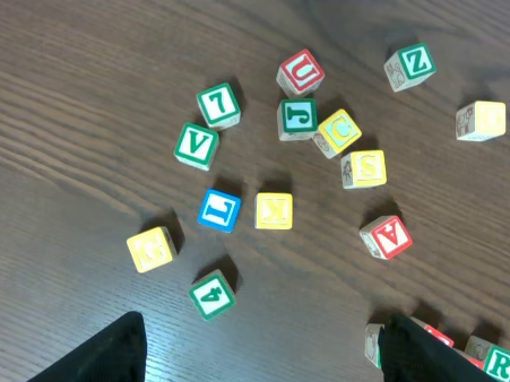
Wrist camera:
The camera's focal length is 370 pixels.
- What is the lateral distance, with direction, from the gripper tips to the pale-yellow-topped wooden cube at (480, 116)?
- 20.1 cm right.
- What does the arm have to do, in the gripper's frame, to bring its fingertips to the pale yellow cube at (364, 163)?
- 9.2 cm right / 3.8 cm down / 23.4 cm forward.
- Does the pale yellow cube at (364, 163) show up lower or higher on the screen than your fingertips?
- Higher.
